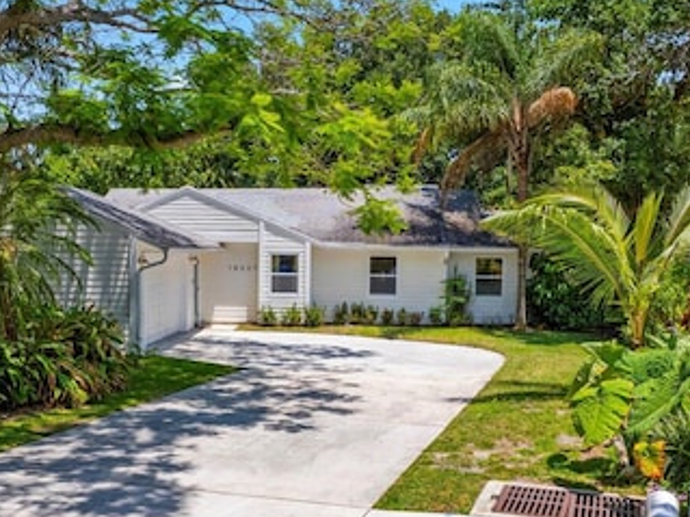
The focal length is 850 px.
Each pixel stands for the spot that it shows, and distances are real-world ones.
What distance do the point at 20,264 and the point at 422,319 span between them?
1476cm

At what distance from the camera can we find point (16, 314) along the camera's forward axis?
1198 cm

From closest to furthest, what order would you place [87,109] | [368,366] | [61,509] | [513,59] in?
1. [61,509]
2. [87,109]
3. [368,366]
4. [513,59]

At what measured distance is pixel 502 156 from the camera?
90.4 feet

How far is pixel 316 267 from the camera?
25242 millimetres

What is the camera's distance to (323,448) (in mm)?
10021

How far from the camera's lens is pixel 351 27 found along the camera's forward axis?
12.7 m

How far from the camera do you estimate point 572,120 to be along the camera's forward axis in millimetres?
24846

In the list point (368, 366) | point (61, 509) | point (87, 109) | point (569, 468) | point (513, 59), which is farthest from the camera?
point (513, 59)

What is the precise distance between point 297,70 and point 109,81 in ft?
8.80

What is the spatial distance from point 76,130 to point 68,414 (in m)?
3.95

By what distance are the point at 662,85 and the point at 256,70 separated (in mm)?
16116

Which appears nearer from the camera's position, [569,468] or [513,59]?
[569,468]

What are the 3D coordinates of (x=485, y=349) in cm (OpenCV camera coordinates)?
(324, 214, 2012)

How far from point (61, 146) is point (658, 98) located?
1753cm

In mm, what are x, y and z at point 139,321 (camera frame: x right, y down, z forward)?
(-4397, 1337, 17772)

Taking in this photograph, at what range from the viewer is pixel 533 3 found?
2562cm

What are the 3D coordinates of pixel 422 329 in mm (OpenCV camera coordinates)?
(2126, 2007, 23865)

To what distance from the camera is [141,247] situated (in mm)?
18129

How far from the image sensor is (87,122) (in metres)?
11.0

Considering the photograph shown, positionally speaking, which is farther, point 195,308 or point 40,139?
point 195,308

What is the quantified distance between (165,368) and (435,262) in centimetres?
1092

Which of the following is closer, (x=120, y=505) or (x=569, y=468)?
(x=120, y=505)
